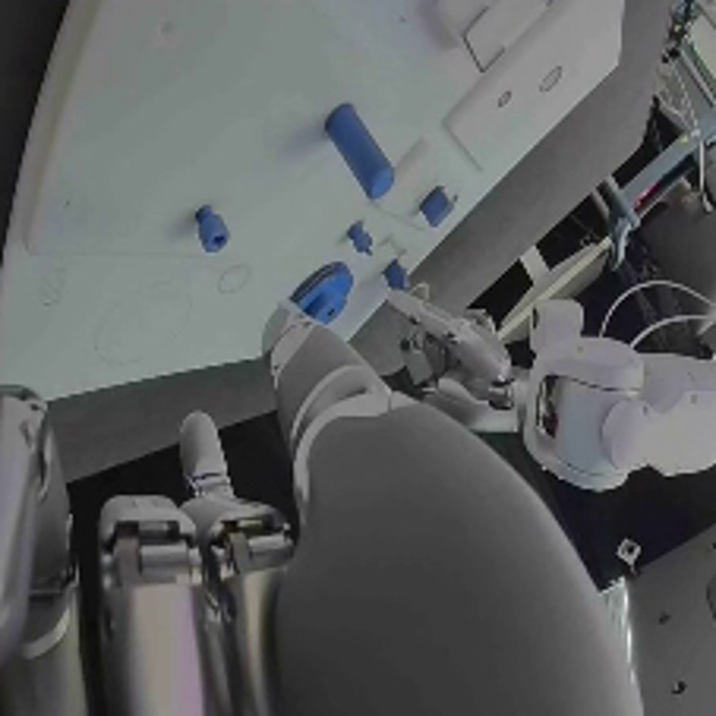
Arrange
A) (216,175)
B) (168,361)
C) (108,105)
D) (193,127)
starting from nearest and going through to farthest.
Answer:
(108,105), (193,127), (216,175), (168,361)

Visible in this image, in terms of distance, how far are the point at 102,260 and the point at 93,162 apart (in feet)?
0.20

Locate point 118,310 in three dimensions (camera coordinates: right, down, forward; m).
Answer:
(-0.128, -0.025, 0.208)

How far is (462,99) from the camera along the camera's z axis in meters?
0.26

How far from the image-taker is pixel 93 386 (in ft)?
0.78

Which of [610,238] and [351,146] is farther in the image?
[610,238]

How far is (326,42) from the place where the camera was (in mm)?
159

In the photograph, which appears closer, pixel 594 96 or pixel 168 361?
pixel 168 361

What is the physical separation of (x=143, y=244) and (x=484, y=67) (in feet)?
0.61

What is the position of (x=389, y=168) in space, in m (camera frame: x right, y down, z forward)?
(0.014, -0.067, 0.183)

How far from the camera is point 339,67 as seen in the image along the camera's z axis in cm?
17.3

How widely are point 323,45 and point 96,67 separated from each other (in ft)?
0.29

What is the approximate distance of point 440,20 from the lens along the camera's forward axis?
19.5 centimetres

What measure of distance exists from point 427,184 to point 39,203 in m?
0.26

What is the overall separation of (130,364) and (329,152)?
163 millimetres

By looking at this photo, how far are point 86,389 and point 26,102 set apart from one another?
166 millimetres

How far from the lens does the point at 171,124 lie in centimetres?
13.8

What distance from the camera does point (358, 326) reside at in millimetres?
492

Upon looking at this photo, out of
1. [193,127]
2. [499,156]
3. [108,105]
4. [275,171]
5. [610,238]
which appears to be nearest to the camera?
[108,105]

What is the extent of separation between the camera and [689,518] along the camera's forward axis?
2386 millimetres

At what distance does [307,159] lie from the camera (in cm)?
20.5

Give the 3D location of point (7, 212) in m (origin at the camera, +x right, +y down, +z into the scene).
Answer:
(-0.134, -0.053, 0.130)
